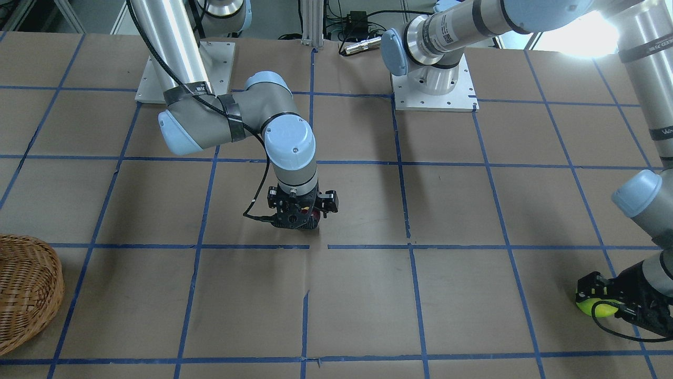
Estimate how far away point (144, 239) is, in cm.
84.0
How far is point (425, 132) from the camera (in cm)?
103.9
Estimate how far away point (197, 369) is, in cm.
71.5
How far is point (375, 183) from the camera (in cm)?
94.5
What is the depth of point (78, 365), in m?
0.712
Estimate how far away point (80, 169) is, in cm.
92.5
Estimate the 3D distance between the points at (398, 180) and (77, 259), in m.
0.769
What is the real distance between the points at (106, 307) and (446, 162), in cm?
87.0
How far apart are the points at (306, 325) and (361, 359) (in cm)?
13.1
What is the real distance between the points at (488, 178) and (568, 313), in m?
0.363
